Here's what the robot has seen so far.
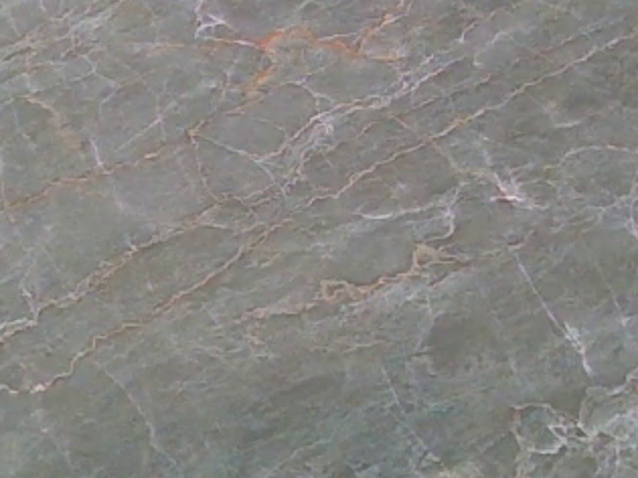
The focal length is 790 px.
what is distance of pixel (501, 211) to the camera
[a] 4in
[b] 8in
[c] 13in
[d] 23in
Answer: [b] 8in
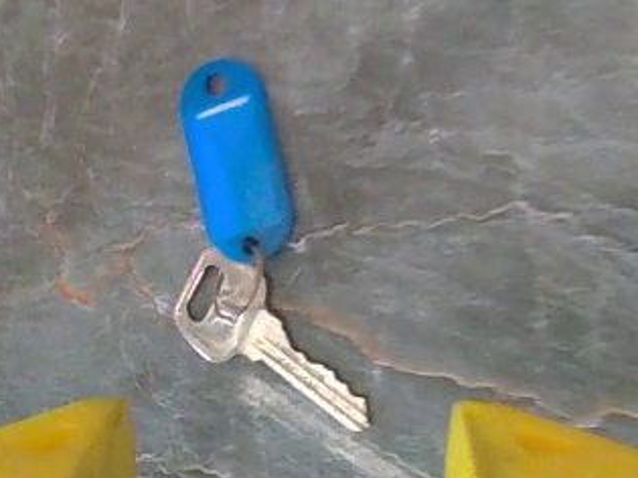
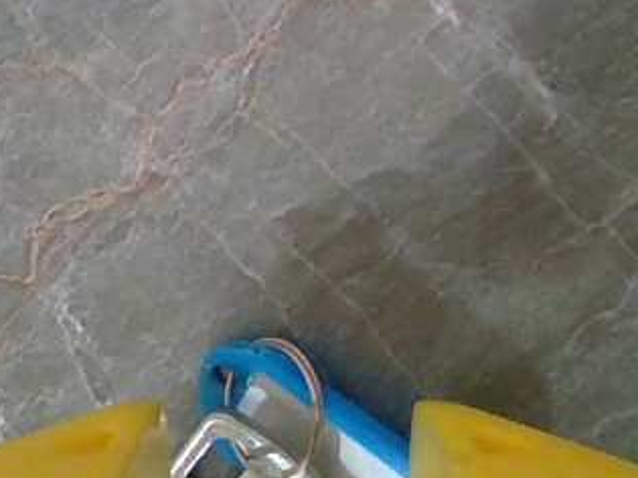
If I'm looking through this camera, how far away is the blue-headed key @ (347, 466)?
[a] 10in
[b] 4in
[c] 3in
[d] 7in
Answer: [b] 4in
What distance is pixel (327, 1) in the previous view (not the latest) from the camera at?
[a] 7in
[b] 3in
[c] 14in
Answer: [a] 7in
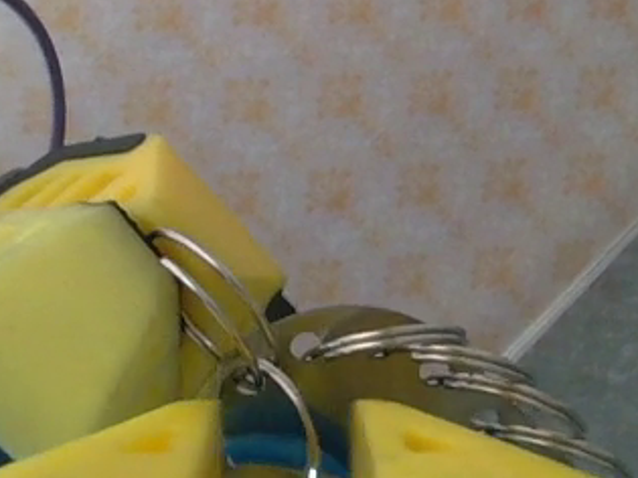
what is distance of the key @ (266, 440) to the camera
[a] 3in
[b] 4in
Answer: [b] 4in
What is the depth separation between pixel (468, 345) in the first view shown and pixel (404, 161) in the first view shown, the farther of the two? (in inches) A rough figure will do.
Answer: 1in
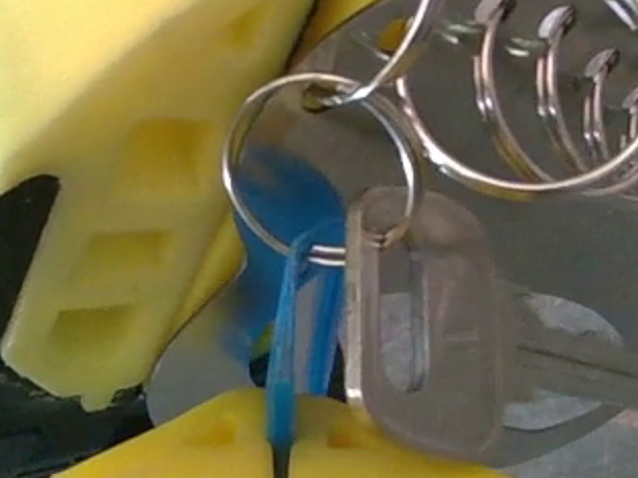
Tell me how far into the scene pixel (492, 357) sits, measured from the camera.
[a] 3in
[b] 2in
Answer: [a] 3in
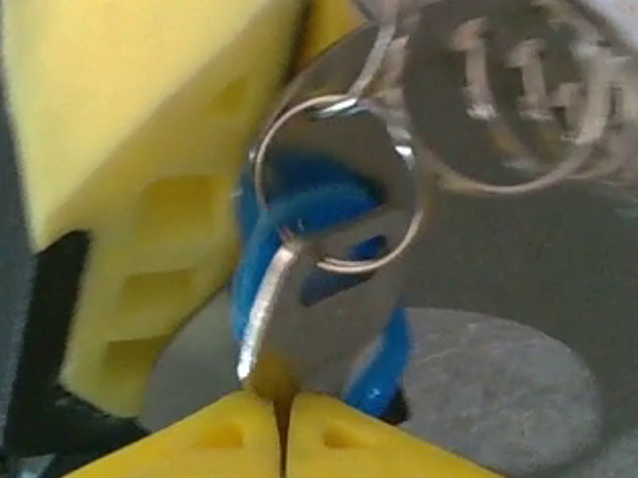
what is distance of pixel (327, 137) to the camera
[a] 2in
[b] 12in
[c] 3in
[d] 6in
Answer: [c] 3in
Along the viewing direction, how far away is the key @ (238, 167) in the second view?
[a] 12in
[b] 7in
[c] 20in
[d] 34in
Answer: [b] 7in
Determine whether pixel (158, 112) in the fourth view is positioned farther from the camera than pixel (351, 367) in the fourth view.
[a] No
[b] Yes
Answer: [b] Yes
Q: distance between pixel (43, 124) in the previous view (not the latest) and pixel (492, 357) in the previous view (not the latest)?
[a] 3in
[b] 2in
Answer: [b] 2in
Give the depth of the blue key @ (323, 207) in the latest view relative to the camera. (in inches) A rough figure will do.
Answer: 3in
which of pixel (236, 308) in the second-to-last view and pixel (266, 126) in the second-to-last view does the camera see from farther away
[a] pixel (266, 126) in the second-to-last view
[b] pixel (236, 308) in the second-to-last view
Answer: [b] pixel (236, 308) in the second-to-last view
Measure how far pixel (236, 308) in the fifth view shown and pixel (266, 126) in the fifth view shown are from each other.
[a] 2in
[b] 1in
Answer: [b] 1in
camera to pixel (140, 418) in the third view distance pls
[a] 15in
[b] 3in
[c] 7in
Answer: [b] 3in
